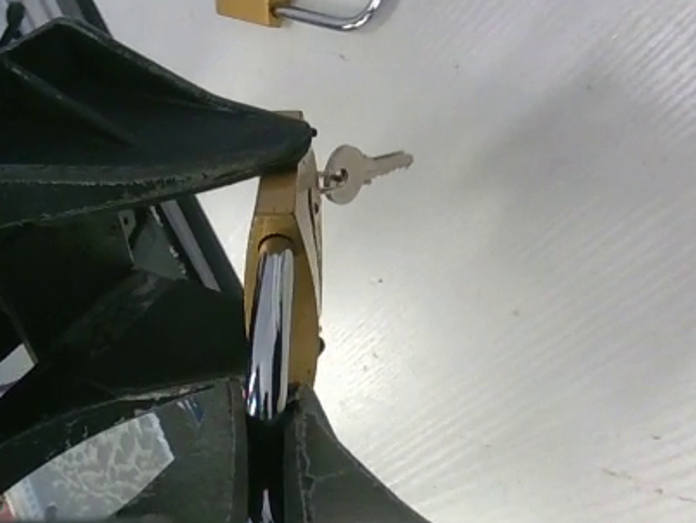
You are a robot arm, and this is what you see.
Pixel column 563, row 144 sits 27.0 centimetres from the camera.
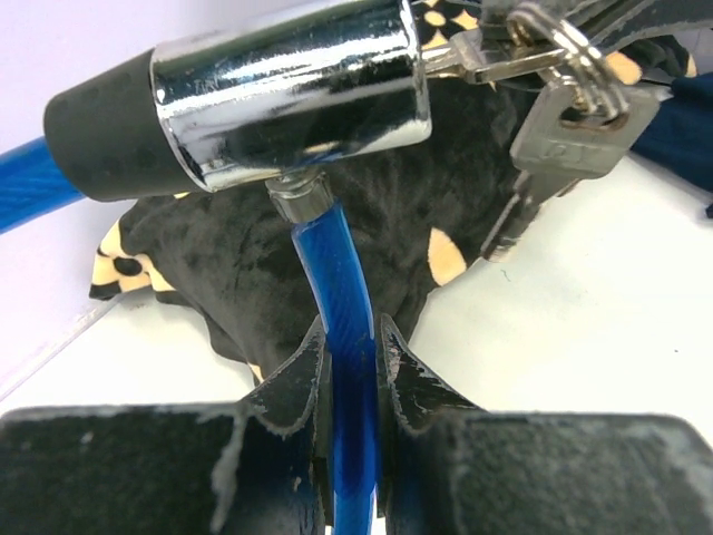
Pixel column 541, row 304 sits 42.2 centimetres from the camera.
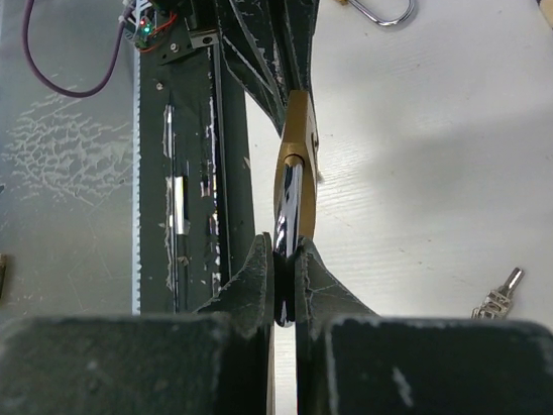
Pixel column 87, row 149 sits 56.4 centimetres from the camera.
